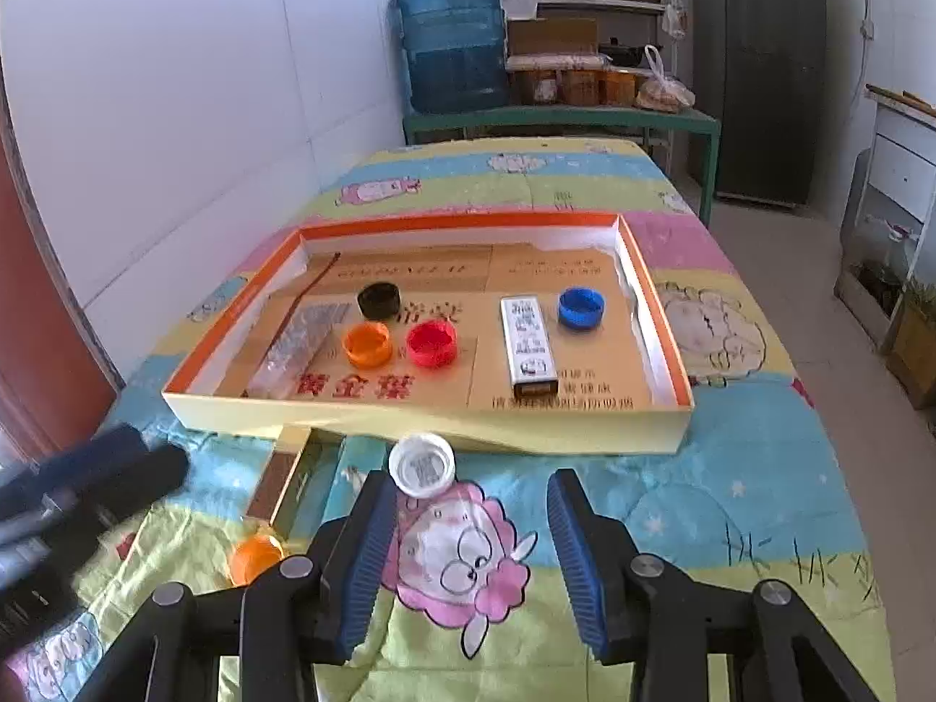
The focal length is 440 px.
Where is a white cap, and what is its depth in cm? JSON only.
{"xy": [421, 463], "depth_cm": 20.9}
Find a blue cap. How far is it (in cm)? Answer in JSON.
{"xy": [582, 306], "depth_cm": 29.9}
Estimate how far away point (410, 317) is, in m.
0.31
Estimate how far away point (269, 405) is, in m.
0.21
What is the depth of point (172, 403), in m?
0.23
